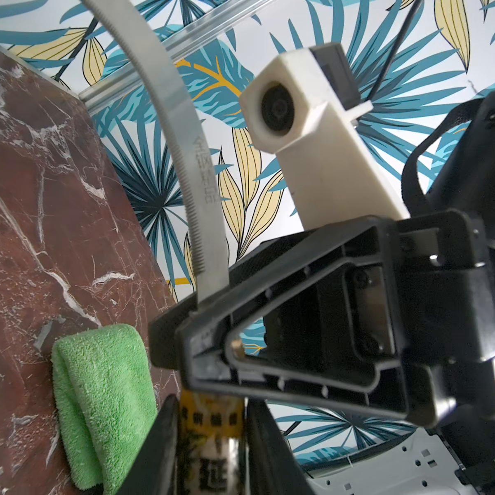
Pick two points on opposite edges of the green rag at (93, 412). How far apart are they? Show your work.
Real span ≈ 9.0 cm
Edges: (59, 419), (155, 402)
Span in pixels = sqrt((155 - 59)^2 + (419 - 402)^2) = 97 px
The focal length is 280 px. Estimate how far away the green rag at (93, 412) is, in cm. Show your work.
Depth = focal length * real span / span in pixels = 280 * 9.0 / 97 = 26.0 cm
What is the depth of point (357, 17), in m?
0.575
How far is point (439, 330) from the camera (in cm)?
9.2
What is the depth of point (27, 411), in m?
0.229
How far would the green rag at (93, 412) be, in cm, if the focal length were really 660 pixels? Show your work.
Depth = focal length * real span / span in pixels = 660 * 9.0 / 97 = 61.2 cm
